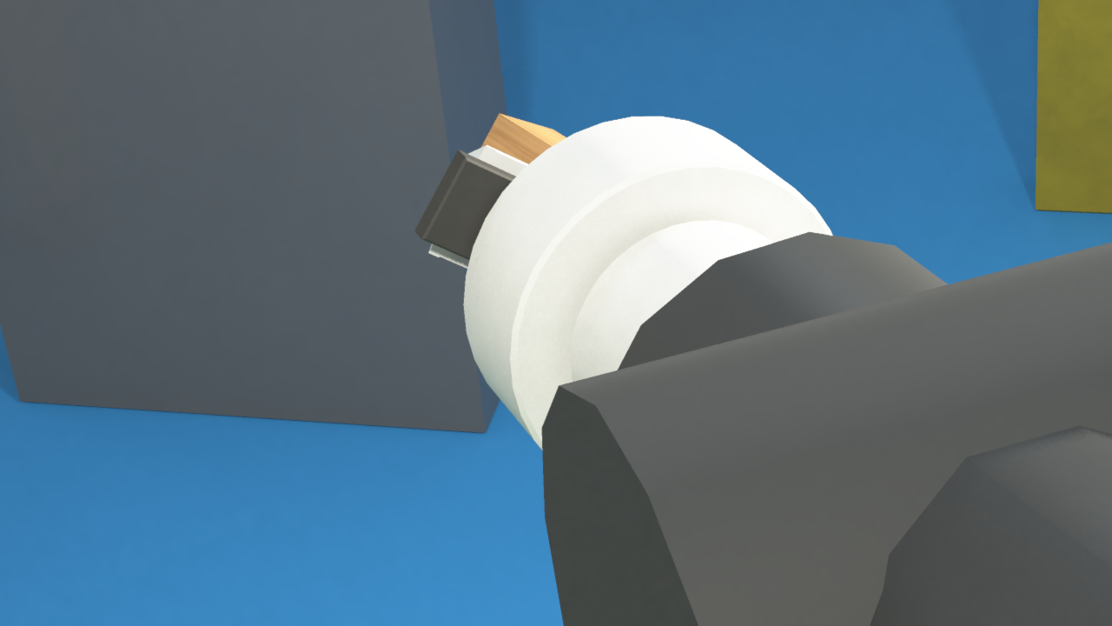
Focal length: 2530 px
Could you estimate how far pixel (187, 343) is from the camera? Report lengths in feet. 7.4
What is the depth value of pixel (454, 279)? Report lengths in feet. 7.0
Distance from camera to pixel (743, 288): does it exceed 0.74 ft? yes
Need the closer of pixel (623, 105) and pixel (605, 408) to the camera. pixel (605, 408)
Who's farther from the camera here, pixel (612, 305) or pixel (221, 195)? pixel (221, 195)
